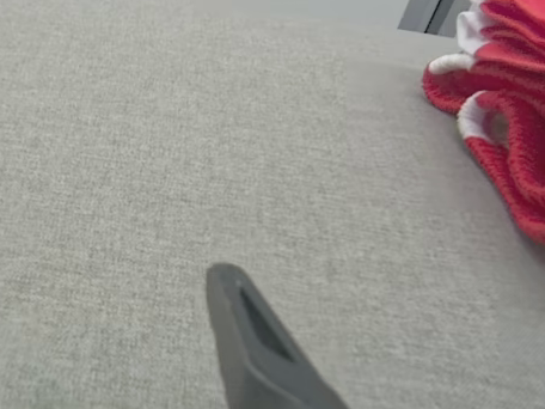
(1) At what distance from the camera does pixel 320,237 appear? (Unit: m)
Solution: It's about 0.194 m away.
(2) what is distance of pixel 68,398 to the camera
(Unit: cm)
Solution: It's 13.0 cm away.
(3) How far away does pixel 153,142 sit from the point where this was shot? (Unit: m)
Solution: Close to 0.213 m.
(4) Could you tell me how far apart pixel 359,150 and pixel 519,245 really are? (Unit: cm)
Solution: Roughly 6.3 cm in a straight line.
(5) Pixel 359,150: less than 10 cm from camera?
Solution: no
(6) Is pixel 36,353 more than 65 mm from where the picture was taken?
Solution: yes
